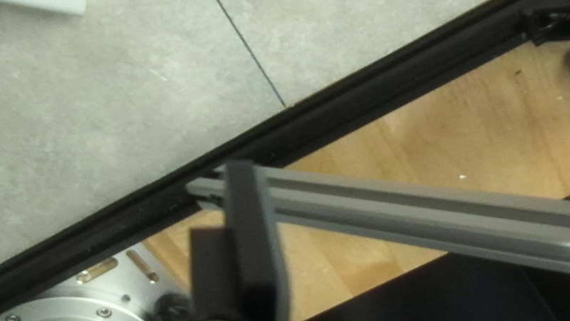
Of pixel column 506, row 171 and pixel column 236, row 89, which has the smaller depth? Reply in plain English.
The nearer one is pixel column 236, row 89.
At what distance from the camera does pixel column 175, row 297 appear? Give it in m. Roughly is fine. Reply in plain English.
Looks like 0.47 metres.
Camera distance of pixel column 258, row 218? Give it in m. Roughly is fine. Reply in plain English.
Roughly 0.13 metres.
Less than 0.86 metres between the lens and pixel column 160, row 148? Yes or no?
yes
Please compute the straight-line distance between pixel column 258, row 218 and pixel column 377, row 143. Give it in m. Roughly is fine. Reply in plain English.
About 0.31 metres apart.
